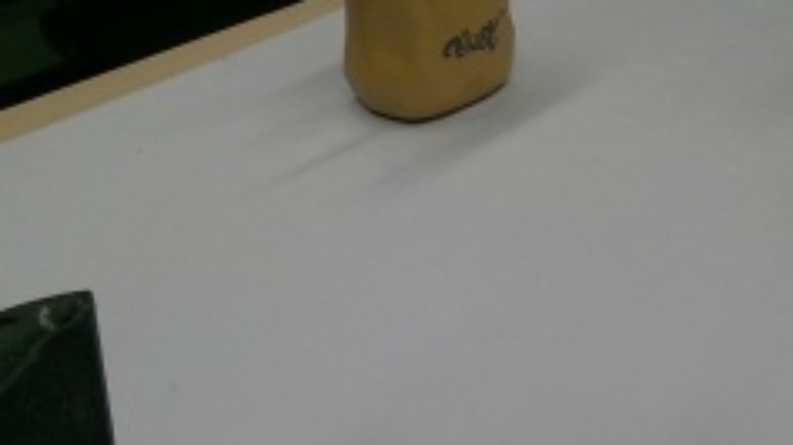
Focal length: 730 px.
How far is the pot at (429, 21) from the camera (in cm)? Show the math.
Physical size ≈ 7.6 cm
Edge pixels: (346, 18), (510, 18)
Apparent size = 510 - 346 = 164 px
Depth = focal length * physical size / apparent size = 730 * 7.6 / 164 = 33.8 cm
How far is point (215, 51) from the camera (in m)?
0.500
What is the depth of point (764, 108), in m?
0.328
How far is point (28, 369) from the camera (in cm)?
7.5
